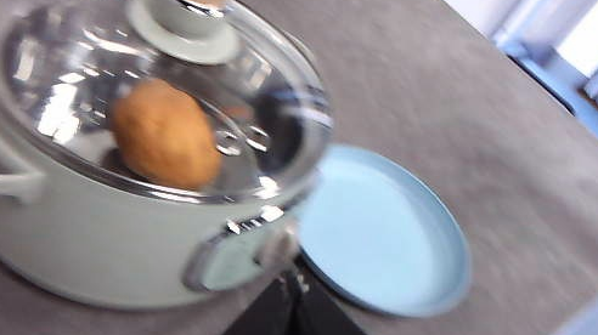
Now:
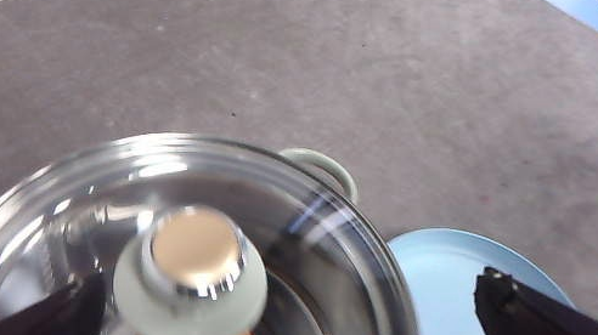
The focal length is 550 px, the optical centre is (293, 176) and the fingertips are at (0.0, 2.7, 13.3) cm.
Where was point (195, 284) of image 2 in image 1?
[190, 2]
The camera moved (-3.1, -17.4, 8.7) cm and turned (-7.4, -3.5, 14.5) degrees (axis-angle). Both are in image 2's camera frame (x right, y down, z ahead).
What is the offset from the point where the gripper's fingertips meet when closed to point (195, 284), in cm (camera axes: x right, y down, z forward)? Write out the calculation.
Same point in image 1: (190, 2)
Lens distortion: small
Corrected for the turn = (190, 2) rotated by (7.4, 3.5, -14.5) degrees = (169, -48)
Shift in y = -48 − 284 = -332 px
Pixels from centre = -48 − 176 = -224 px
Depth = (focal length × move down − pixels from centre × move ahead) / shift = (550 × (-17.4) − (-224) × 8.7) / (-332) = (-9570 − (-1948.8)) / (-332) = -7621.2 / (-332) = 23.0 cm
Right of the camera = (x − centre x) × depth / focal length = (195 − 293) × 23.0 / 550 = -4.1 cm
Down from the camera = (y − centre y) × depth / focal length = (284 − 176) × 23.0 / 550 = 4.5 cm
Offset = (right, down, depth) − fingertips = (-4.1, 4.5, 23.0) − (0.0, 2.7, 13.3) = (-4.1, 1.8, 9.7) cm
If I closed now, would that point be between the fingertips? no
